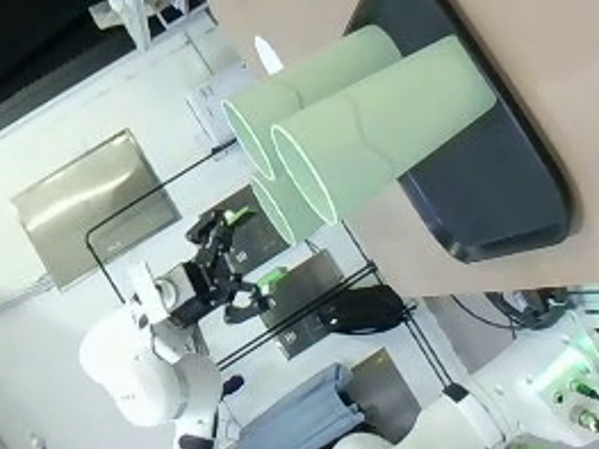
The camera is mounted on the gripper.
> how big is the pale green cup at x=345, y=144 lengthwise
[m]
0.163 meters
> For the pale green cup at x=345, y=144, is its width over 0.04 meters? True or false?
true
> Camera distance of the pale green cup at x=345, y=144? [m]
0.566 meters
